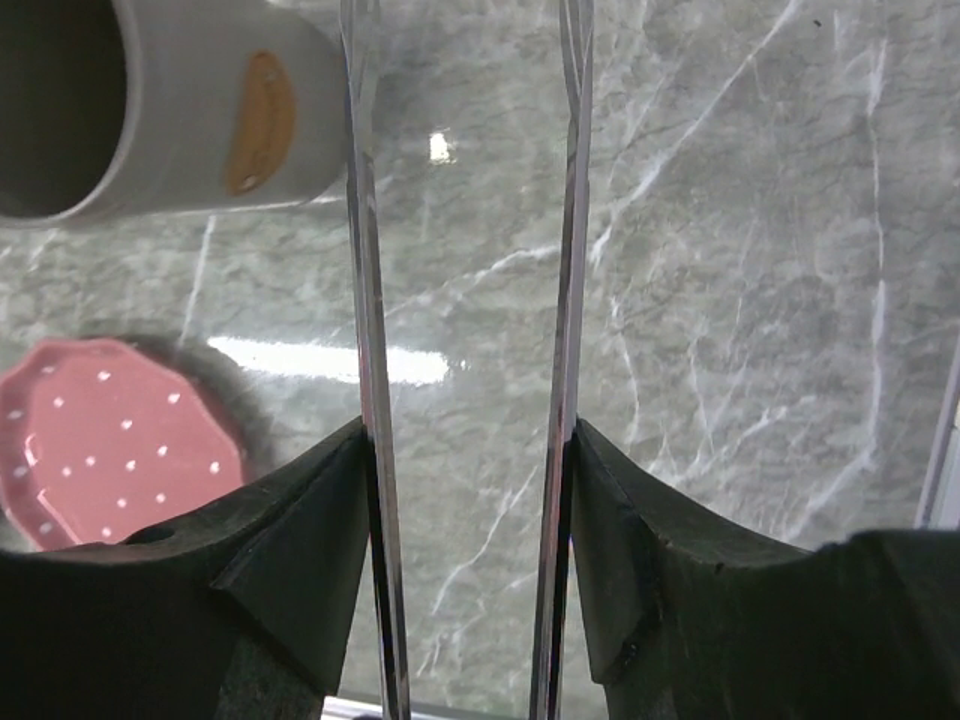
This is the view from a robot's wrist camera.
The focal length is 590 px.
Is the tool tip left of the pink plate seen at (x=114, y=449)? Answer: no
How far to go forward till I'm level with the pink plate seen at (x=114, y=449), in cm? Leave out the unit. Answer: 12.0
